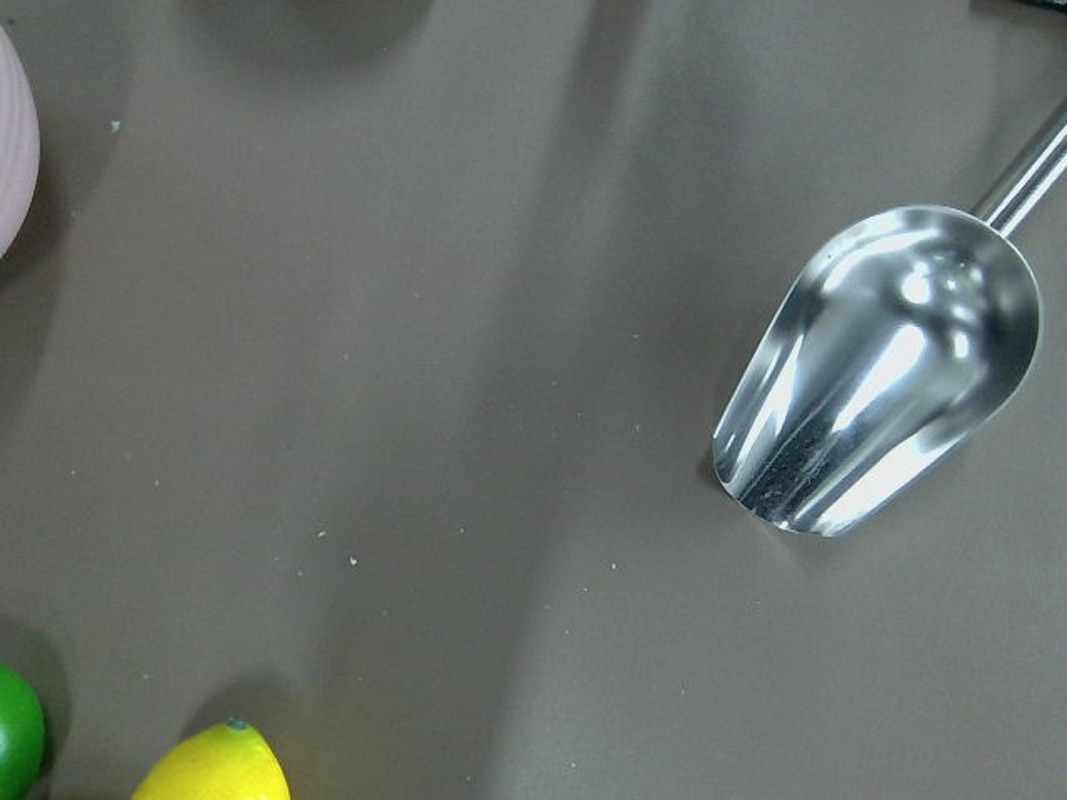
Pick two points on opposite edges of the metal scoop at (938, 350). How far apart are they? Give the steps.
Real size ≈ 9.5 cm
Endpoints: (845, 231), (990, 416)
Apparent size = sqrt((990 - 845)^2 + (416 - 231)^2) = 235 px
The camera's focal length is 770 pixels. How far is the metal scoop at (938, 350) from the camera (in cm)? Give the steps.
Distance = focal length * real size / apparent size = 770 * 9.5 / 235 = 31.1 cm
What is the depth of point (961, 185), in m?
0.360
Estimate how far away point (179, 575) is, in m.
0.357
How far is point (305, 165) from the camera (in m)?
0.377
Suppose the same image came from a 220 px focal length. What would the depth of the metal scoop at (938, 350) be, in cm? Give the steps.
Distance = focal length * real size / apparent size = 220 * 9.5 / 235 = 8.9 cm
